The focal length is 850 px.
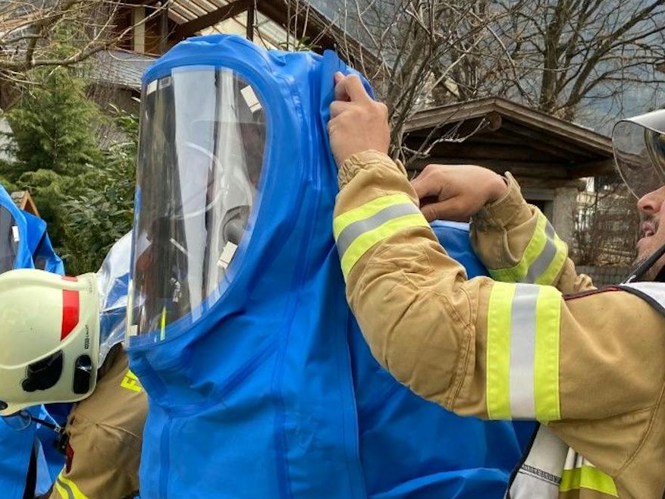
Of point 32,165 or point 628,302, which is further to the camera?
point 32,165

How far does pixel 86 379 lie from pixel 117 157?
5.36 meters

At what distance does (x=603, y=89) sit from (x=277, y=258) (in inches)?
735

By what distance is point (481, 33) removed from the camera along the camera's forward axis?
5545mm

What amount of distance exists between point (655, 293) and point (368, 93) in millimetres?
624

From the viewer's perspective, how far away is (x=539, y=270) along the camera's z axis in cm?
179

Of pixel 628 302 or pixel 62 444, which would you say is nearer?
pixel 628 302

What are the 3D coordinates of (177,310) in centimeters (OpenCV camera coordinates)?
(-29, 11, 155)

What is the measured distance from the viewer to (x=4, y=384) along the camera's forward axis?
205 centimetres

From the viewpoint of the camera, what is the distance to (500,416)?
1.26 meters

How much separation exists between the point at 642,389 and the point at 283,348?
0.56 metres

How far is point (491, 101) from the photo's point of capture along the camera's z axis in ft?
23.7

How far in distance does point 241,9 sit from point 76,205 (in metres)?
9.14

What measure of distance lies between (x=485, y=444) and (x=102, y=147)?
10045 millimetres

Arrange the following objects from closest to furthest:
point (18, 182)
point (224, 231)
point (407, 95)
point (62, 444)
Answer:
1. point (224, 231)
2. point (62, 444)
3. point (407, 95)
4. point (18, 182)

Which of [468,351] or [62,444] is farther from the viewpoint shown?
[62,444]

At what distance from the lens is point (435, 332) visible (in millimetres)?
1241

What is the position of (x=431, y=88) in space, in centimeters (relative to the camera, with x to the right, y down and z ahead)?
(61, -99, 541)

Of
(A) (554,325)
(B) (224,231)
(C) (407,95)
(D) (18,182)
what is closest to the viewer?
(A) (554,325)

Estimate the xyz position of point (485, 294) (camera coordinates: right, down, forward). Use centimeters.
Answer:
(23, 7, 129)

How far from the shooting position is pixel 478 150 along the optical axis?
355 inches

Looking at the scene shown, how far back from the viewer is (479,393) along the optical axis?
1264 mm

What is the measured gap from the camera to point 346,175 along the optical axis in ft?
4.66
